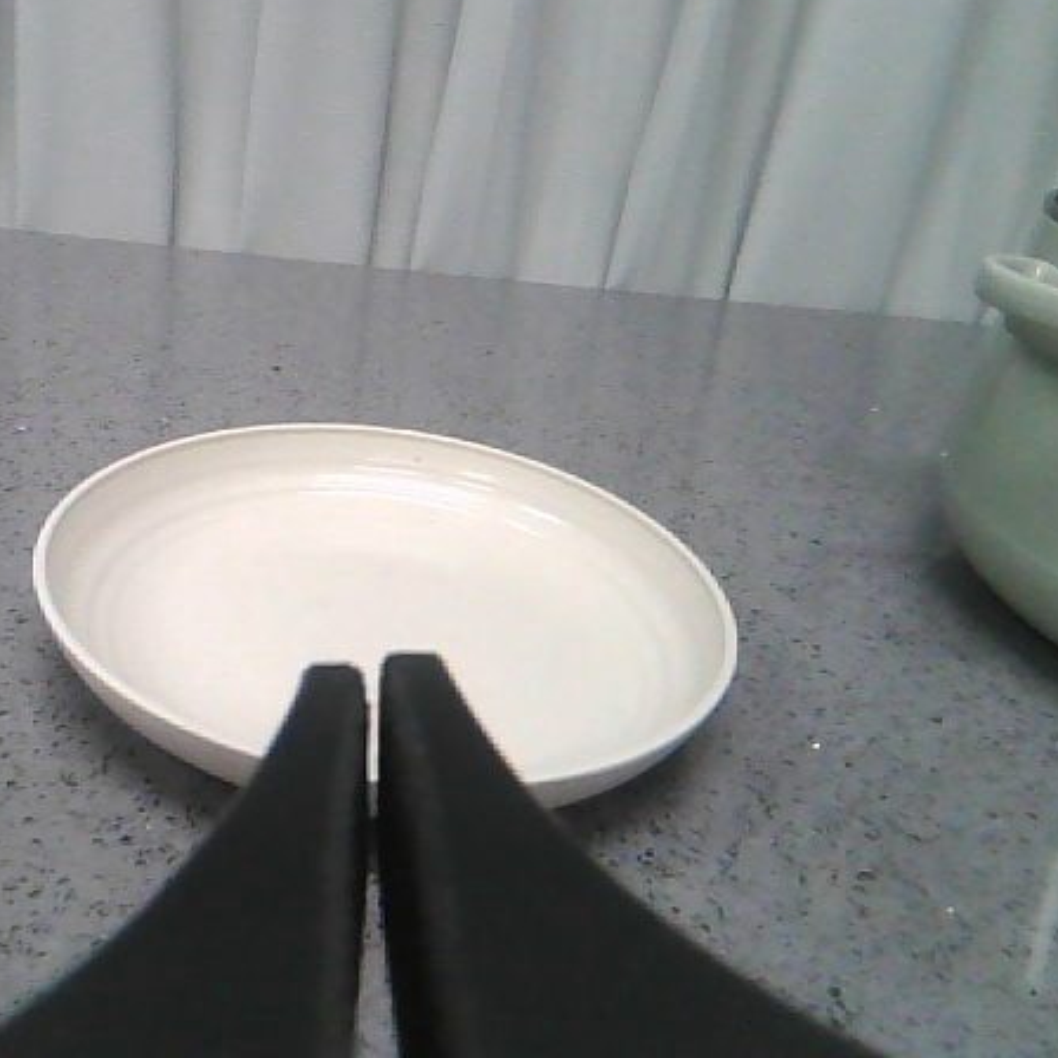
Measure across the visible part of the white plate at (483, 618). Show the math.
Actual span: about 18.8 cm
Edge pixels: (33, 584), (735, 637)
Span in the image = sqrt((735 - 33)^2 + (637 - 584)^2) = 704 px
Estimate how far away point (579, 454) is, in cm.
50.6
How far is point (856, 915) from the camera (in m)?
0.270
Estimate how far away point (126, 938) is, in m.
0.071
